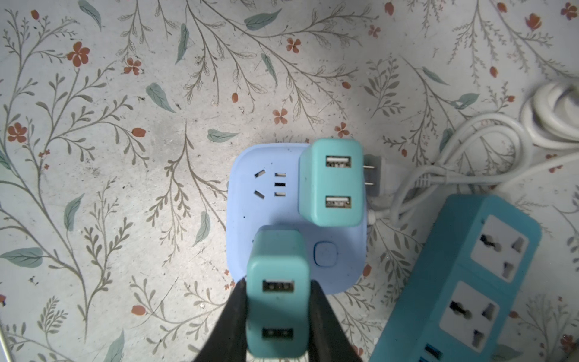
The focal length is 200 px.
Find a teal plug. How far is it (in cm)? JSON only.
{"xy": [278, 294], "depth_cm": 8.0}
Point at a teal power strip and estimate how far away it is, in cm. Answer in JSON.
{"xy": [463, 282], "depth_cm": 14.0}
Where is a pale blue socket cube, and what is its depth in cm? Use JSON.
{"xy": [272, 201], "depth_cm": 14.0}
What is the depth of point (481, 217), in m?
0.144
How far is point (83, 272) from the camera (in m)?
0.160
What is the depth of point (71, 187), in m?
0.165
